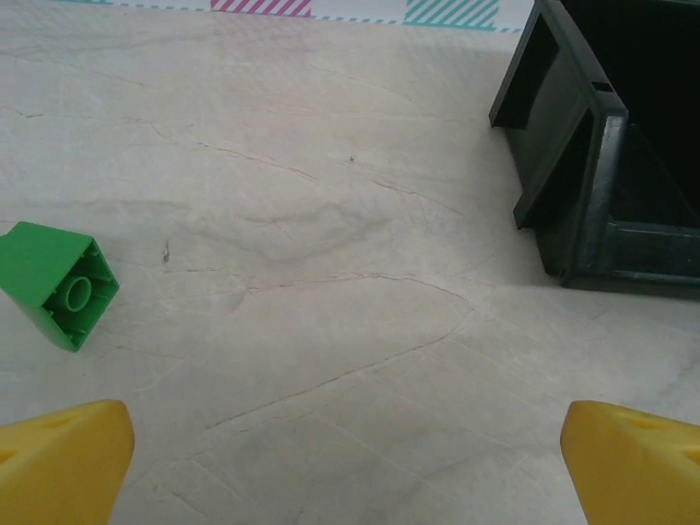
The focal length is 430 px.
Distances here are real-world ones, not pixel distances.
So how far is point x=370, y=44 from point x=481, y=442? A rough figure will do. 31 cm.
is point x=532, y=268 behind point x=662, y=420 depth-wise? Yes.
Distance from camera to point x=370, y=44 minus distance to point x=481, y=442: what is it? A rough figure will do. 19 cm.
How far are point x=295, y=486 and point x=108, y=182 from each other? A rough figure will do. 17 cm.
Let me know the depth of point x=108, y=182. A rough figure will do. 22 cm.
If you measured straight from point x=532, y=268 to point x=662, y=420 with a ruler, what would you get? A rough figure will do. 13 cm.
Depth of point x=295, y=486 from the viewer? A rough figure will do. 14 cm.
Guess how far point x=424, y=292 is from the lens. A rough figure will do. 19 cm.
